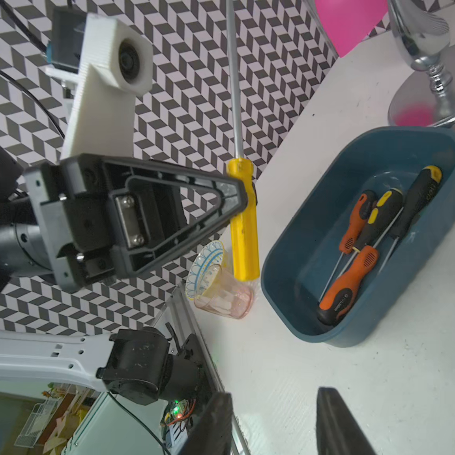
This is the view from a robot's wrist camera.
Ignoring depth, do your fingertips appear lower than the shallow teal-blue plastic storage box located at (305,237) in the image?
yes

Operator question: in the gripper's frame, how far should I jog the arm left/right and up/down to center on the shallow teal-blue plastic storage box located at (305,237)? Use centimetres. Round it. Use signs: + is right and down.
6, 7

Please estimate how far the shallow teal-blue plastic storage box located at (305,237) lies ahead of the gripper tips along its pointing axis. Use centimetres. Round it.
28

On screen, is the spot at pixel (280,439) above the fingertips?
no

